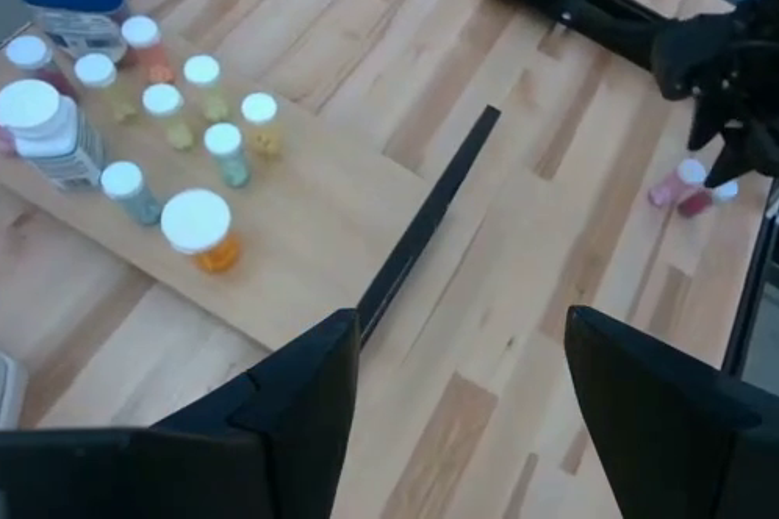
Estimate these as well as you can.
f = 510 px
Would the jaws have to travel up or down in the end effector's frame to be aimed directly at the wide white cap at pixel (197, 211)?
In the gripper's frame, pointing straight at the wide white cap at pixel (197, 211) requires the gripper to move down.
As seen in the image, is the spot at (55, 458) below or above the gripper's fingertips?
In the image, the spot at (55, 458) is below the gripper's fingertips.
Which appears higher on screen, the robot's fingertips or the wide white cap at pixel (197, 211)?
In the frame, the wide white cap at pixel (197, 211) appears higher than the robot's fingertips.
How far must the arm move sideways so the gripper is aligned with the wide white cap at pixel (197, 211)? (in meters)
For the wide white cap at pixel (197, 211): 0.162 m to the left.
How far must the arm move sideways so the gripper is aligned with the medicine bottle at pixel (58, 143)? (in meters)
For the medicine bottle at pixel (58, 143): 0.264 m to the left.
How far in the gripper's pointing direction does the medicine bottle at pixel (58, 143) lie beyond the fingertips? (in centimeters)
Roughly 26.0 cm.
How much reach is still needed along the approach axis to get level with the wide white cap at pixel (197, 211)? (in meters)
About 0.239 m, forward only.
